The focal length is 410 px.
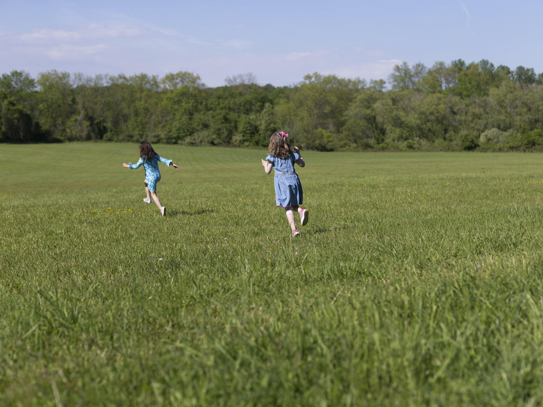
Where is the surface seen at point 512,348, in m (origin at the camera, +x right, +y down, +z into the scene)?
(1.31, 0.79, 2.22)

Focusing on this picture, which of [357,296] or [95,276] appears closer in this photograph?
[357,296]

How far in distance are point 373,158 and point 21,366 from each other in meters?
62.7

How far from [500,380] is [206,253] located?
435cm

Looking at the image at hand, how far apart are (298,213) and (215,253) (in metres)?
4.78

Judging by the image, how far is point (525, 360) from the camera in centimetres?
210

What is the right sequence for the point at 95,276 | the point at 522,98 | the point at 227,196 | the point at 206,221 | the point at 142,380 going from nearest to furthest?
the point at 142,380 → the point at 95,276 → the point at 206,221 → the point at 227,196 → the point at 522,98

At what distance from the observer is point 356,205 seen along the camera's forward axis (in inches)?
444

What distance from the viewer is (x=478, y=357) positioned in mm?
2113

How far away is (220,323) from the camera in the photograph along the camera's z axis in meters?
2.88

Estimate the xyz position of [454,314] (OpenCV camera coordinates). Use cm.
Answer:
(120, 72, 266)

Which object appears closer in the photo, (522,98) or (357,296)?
(357,296)

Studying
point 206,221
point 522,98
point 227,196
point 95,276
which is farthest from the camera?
point 522,98

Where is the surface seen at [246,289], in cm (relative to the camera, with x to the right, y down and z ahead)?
(-21, 73, 347)

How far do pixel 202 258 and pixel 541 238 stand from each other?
4.15 metres

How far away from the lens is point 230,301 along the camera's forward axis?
329 cm

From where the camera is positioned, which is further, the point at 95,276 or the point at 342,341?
the point at 95,276

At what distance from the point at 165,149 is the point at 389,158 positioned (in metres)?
41.8

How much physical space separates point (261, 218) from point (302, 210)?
2.08 m

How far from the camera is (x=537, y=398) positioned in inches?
71.0

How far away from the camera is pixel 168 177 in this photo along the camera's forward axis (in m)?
33.0

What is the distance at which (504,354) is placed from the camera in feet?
6.80

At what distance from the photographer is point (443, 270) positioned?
149 inches
